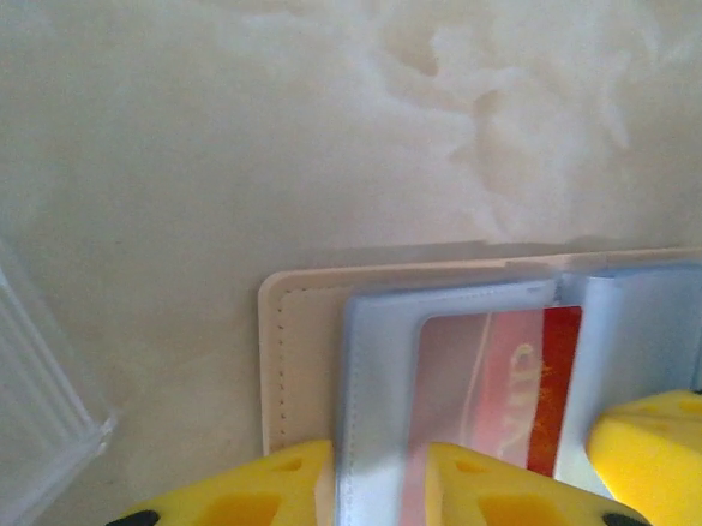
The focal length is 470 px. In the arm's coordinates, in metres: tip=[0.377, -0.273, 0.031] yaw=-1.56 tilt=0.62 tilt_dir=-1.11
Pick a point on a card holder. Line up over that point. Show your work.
Card holder: at (297, 362)
Where the gripper would land: (366, 453)
Error right in the picture ≈ -0.012 m
Error up in the picture ≈ 0.020 m
Picture right, in the arm's axes = (cos(yaw), sin(yaw)) = (cos(-1.56), sin(-1.56)) = (0.011, -1.000)
Picture up, in the arm's axes = (-sin(yaw), cos(yaw)) = (1.000, 0.011)
Move = error right * picture right + error up * picture up = -0.012 * (0.011, -1.000) + 0.020 * (1.000, 0.011) = (0.020, 0.012) m
Goal = tip + move = (0.377, -0.273) + (0.020, 0.012) = (0.397, -0.261) m
Length of the move = sqrt(0.020^2 + 0.012^2) = 0.023 m
Already lined up (within 0.02 m)? 0.023 >= 0.02, so no
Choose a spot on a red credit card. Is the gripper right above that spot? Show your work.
Red credit card: at (555, 384)
Where the gripper would land: (366, 453)
Error right in the picture ≈ 0.055 m
Error up in the picture ≈ 0.004 m
Picture right, in the arm's axes = (cos(yaw), sin(yaw)) = (cos(-1.56), sin(-1.56)) = (0.011, -1.000)
Picture up, in the arm's axes = (-sin(yaw), cos(yaw)) = (1.000, 0.011)
Move = error right * picture right + error up * picture up = 0.055 * (0.011, -1.000) + 0.004 * (1.000, 0.011) = (0.005, -0.055) m
Goal = tip + move = (0.377, -0.273) + (0.005, -0.055) = (0.382, -0.328) m
Length of the move = sqrt(0.005^2 + (-0.055)^2) = 0.055 m
Lined up (within 0.02 m)? 0.055 >= 0.02, so no
